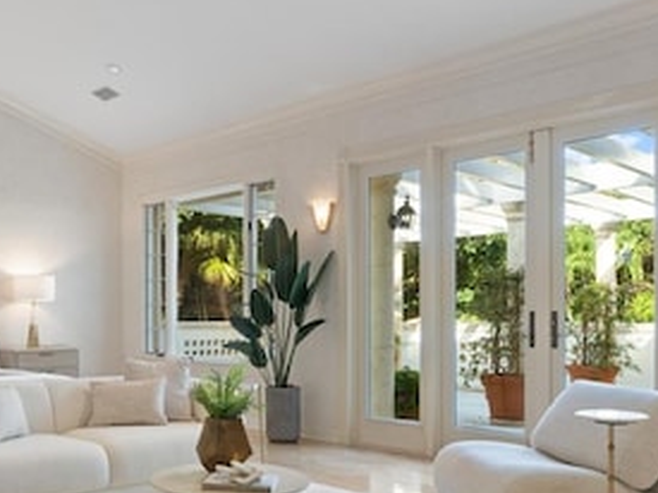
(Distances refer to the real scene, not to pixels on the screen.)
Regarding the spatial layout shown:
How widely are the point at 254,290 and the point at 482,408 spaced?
1.95 metres

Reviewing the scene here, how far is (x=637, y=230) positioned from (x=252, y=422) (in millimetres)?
3422

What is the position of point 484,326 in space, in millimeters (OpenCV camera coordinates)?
(1029, 568, 5558)

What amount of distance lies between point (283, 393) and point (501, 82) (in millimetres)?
2749

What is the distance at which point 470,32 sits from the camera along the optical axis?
5318mm

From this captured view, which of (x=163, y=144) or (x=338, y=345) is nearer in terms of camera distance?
(x=338, y=345)

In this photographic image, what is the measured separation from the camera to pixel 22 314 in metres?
7.12

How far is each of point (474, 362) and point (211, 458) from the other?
291 centimetres

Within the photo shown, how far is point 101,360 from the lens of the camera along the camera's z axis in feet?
25.4

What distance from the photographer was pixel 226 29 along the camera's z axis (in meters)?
5.60

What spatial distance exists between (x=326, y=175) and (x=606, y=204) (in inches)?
84.5

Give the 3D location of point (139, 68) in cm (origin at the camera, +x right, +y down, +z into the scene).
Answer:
(-155, -144, 627)

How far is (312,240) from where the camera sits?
645 centimetres

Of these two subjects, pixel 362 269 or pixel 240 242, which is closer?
pixel 362 269

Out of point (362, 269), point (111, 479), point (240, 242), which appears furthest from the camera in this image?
point (240, 242)

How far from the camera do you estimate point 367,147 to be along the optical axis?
20.2 ft

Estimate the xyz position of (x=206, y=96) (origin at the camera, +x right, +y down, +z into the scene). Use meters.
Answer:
(-1.05, -1.24, 6.57)

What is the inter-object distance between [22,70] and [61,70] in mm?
391

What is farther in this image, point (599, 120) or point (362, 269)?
point (362, 269)

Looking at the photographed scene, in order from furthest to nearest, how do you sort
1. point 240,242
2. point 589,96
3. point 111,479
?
1. point 240,242
2. point 589,96
3. point 111,479

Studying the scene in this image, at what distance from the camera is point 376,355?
6.13 metres

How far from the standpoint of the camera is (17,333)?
7071 millimetres

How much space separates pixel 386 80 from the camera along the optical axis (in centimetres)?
598
